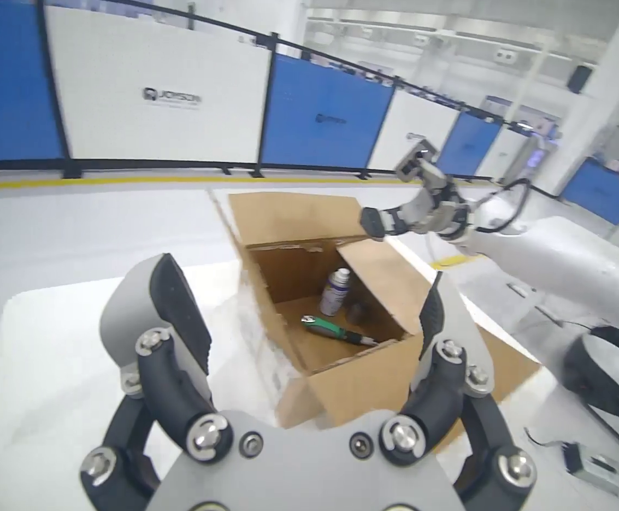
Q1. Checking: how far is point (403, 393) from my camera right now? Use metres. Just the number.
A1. 0.270

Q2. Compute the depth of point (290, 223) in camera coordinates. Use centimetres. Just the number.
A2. 49.3

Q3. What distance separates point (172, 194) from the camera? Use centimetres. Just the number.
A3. 205.0

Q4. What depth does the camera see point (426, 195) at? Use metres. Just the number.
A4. 0.374

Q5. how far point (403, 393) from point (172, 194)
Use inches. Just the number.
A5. 87.9

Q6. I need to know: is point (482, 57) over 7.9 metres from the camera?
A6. Nope

